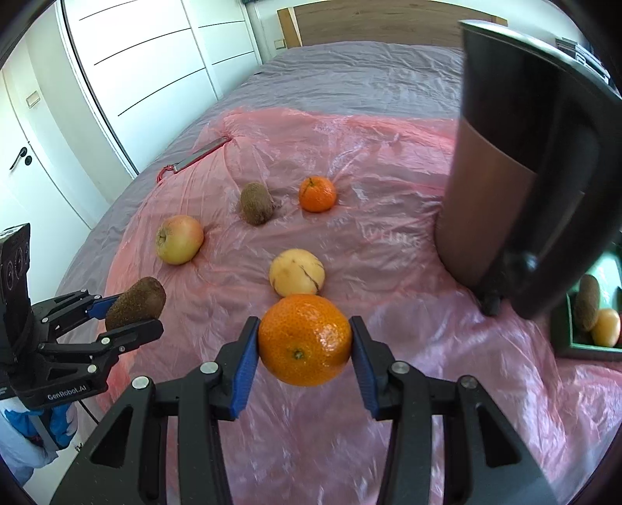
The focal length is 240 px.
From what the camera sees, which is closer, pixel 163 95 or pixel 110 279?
pixel 110 279

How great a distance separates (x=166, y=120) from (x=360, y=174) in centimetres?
108.2

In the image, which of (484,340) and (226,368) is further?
(484,340)

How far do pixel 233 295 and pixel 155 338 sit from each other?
0.105m

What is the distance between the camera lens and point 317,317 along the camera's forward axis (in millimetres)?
96

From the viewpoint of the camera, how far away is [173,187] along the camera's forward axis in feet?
1.359

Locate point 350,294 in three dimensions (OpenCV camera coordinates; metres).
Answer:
(0.045, 0.033, 0.224)

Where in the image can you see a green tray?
(583,345)

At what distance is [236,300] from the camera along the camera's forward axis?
0.793 feet

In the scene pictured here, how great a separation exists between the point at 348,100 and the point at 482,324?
22.39 inches

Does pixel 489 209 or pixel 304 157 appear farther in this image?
pixel 304 157

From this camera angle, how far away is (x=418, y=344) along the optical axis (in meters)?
0.167

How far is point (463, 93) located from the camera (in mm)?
116

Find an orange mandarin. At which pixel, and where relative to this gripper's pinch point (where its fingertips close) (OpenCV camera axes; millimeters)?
(305, 340), offset (0, -4, -37)

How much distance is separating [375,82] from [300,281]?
2.516 ft

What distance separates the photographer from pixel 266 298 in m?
0.241

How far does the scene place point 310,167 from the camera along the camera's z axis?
33.6 cm

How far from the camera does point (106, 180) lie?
2.858 feet

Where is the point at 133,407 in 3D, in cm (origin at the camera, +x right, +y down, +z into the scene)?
(-5.1, 4.5, 4.8)
